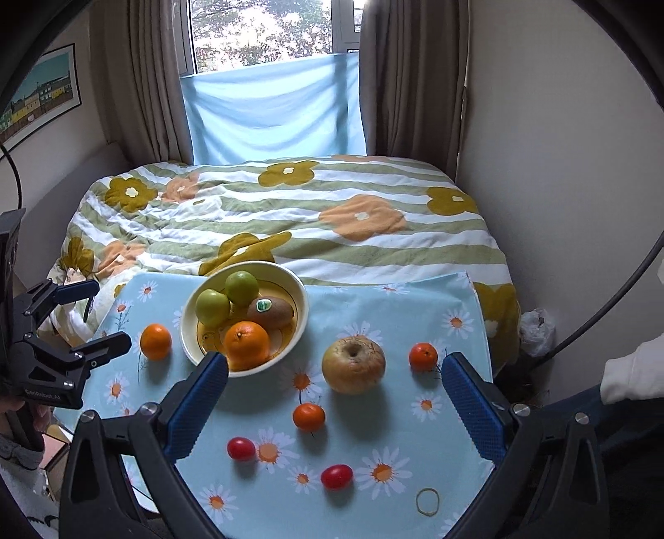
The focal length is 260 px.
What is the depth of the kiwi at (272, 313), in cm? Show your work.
Physical size ≈ 6.0 cm
Edges: (251, 302), (289, 322)
Size in the image = √((289 - 251)² + (322 - 302)²) = 43 px
Depth = focal length · physical size / size in the image = 260 · 6.0 / 43 = 36.3 cm
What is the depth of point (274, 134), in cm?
132.7
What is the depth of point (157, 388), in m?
0.290
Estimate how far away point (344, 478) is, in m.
0.207
